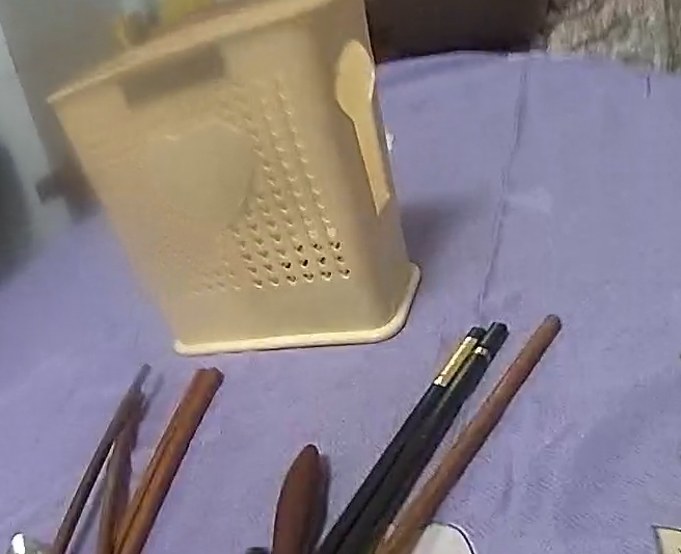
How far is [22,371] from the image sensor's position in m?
0.396

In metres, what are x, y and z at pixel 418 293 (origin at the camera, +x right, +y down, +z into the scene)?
(0.039, 0.008, 0.320)

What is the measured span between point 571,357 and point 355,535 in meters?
0.116

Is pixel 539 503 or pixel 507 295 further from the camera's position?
pixel 507 295

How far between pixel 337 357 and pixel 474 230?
11.5cm

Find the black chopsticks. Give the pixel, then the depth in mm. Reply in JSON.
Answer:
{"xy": [408, 456], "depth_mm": 220}

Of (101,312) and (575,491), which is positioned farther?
(101,312)

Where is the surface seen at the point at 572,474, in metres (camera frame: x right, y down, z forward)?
(0.078, 0.067, 0.199)

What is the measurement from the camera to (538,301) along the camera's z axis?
0.284 m

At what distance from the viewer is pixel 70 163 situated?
987mm

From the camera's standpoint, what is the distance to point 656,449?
0.638 feet

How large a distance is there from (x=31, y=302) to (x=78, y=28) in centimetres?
85.2

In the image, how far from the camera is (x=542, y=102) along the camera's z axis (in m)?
0.500

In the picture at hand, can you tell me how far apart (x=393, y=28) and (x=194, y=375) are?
24.50 inches

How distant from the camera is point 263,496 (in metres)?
0.238

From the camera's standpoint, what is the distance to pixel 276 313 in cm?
30.9

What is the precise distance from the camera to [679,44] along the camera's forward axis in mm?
696
